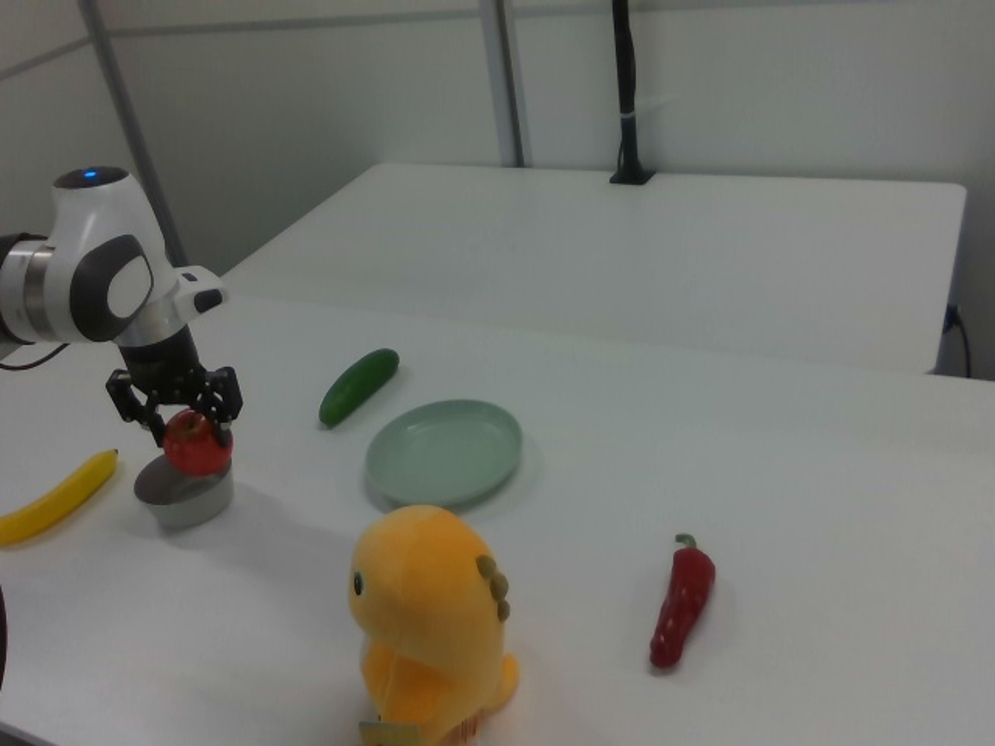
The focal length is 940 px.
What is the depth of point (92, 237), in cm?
87.2
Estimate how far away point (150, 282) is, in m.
0.923
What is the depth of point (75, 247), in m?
0.859
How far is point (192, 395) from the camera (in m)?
1.066
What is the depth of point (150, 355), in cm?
100.4
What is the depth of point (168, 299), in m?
0.981
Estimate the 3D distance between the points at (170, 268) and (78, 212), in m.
0.127
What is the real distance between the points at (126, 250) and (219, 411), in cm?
25.8
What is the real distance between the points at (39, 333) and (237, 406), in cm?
26.4
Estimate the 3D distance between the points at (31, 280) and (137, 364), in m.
0.184
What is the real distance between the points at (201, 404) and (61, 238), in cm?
26.9
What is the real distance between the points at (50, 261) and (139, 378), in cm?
20.6
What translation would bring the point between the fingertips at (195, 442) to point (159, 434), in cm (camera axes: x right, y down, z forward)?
-3.9, -1.0, -1.2
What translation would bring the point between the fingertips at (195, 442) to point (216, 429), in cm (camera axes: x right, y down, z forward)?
3.5, -1.7, -3.0
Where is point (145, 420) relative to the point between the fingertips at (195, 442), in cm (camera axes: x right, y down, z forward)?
-4.7, -2.8, -3.4
